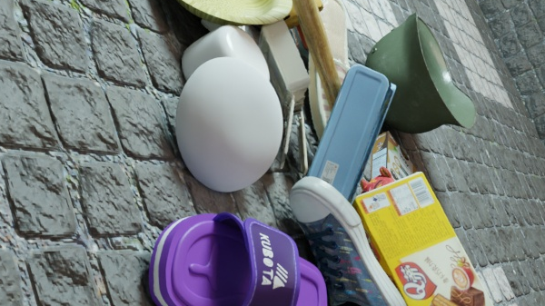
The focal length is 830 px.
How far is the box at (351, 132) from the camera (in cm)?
113.7
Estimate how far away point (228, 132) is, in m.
0.890
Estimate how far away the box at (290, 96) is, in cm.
107.5
